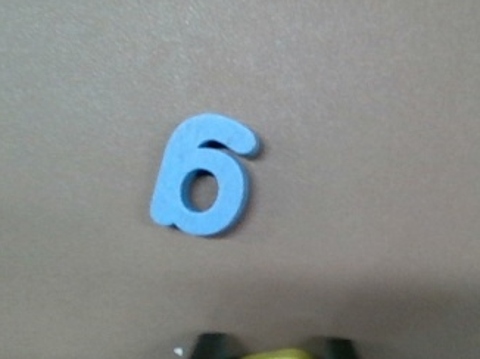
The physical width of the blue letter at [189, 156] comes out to 2.4 cm.
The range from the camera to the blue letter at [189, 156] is 15.4 cm.
